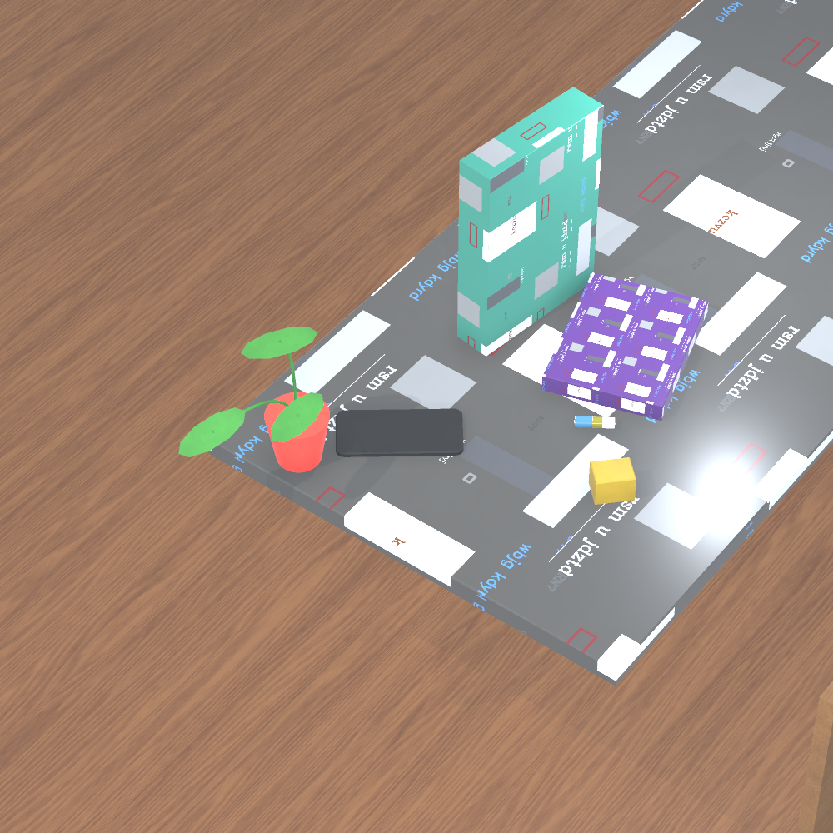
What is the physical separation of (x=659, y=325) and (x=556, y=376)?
0.165 m

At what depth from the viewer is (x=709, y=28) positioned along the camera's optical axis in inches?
154.24

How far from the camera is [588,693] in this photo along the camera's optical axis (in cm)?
400.5

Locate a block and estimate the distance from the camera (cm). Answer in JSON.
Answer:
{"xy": [612, 481], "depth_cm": 323.2}

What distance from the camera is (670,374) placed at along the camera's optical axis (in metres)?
3.378

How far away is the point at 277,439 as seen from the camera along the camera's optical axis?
10.199 feet

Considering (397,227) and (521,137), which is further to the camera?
(397,227)

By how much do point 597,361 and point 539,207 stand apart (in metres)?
0.214

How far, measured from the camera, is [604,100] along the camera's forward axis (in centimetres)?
380.2

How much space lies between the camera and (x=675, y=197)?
3.656m

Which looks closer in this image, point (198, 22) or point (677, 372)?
point (677, 372)

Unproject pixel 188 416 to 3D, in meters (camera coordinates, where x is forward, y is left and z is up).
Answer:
(4.413, 0.377, 0.001)

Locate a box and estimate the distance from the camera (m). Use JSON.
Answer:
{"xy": [625, 346], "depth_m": 3.414}

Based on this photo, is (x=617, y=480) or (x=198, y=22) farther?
(x=198, y=22)

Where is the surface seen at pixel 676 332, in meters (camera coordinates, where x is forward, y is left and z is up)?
(3.431, -0.335, 0.108)

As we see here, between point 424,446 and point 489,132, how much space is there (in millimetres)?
1707

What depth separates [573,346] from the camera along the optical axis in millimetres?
3414

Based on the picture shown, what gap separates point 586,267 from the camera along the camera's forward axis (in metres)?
3.506

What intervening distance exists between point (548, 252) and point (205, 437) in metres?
0.553
